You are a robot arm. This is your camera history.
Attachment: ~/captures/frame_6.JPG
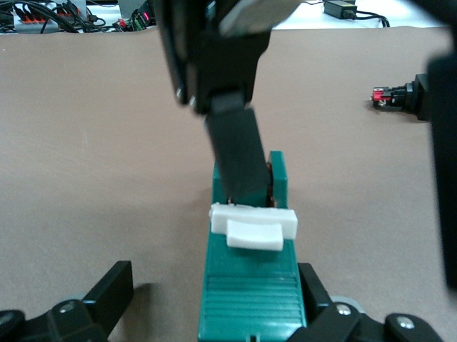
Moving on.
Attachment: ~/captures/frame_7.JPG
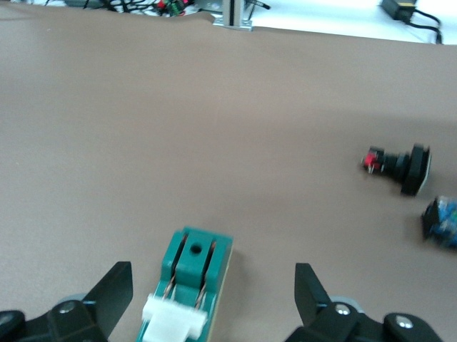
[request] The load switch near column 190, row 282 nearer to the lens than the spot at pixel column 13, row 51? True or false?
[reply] true
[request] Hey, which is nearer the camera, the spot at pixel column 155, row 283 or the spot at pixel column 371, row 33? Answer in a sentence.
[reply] The closer one is the spot at pixel column 155, row 283.
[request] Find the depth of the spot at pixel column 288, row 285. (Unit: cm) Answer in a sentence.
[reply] It's about 23.1cm away.
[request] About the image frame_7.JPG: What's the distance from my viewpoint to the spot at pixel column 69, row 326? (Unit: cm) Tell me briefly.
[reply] 9.4cm.
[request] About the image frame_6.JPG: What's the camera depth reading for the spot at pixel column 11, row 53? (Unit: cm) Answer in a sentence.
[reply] The camera is 49.4cm from the spot at pixel column 11, row 53.
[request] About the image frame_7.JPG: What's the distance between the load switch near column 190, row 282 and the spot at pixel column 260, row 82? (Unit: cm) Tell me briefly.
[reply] About 34.1cm apart.
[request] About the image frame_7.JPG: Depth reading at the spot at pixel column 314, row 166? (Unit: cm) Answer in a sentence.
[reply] The depth is 32.4cm.
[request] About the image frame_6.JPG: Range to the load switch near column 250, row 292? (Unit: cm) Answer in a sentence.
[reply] Its depth is about 11.7cm.
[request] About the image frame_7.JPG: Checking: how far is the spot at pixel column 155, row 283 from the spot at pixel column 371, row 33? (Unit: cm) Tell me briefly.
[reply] Straight line: 66.5cm.
